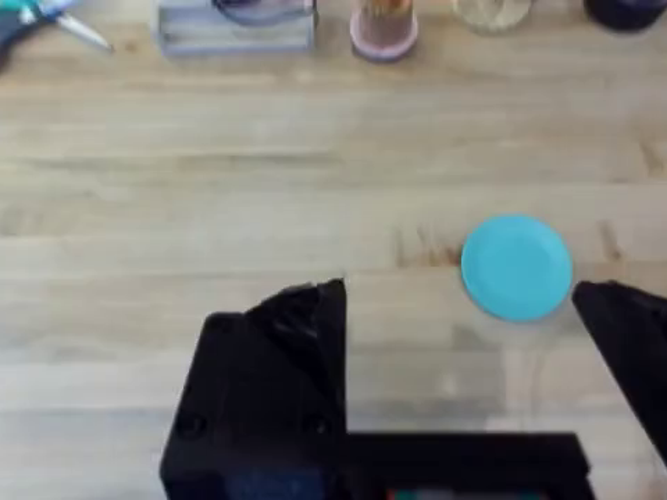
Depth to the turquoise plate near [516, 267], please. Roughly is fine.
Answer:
Somewhere near 0.53 m.
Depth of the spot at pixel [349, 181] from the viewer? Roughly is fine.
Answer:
The depth is 0.56 m.
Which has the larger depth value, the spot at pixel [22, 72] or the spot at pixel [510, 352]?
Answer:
I think the spot at pixel [22, 72].
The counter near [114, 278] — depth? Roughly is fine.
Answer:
Roughly 0.54 m.
